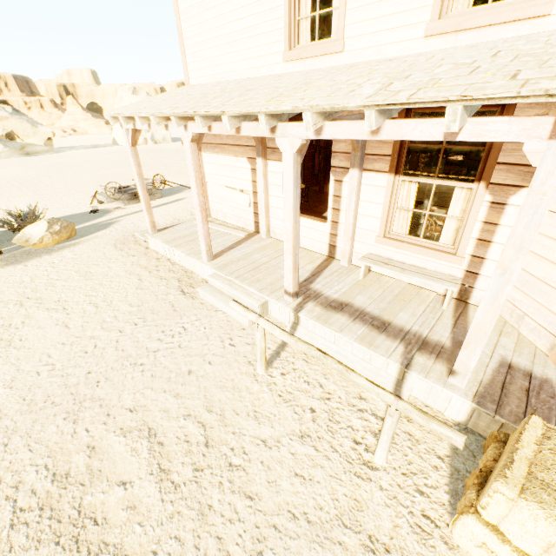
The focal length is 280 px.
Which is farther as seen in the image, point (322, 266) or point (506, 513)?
point (322, 266)

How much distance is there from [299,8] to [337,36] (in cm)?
117

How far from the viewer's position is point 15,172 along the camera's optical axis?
20.7 meters

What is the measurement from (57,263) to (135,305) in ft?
11.5

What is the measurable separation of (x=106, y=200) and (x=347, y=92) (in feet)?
37.8

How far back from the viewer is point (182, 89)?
6641 mm

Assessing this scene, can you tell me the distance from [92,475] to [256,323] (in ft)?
7.70

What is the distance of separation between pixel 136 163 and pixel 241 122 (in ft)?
13.9

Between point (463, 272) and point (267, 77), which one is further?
point (267, 77)

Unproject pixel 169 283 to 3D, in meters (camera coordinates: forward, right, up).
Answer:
(6.30, -2.45, -0.13)

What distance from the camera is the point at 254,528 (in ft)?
8.31

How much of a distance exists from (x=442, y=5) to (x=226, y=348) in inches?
219

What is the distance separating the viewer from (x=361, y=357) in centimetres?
404

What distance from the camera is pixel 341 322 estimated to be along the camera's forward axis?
14.2 feet

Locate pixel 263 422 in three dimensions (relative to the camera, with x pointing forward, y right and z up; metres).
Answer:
(3.40, -0.18, -1.77)

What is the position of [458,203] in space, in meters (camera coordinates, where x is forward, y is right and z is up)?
(4.43, 2.87, 1.18)

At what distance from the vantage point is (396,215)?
517cm

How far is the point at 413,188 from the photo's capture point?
15.6 feet

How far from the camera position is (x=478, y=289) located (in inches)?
178

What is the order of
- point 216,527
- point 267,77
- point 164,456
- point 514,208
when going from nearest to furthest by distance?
1. point 216,527
2. point 164,456
3. point 514,208
4. point 267,77

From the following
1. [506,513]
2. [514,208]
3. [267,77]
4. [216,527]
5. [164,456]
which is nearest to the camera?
[506,513]

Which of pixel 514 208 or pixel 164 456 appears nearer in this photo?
pixel 164 456

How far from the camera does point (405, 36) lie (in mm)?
3895
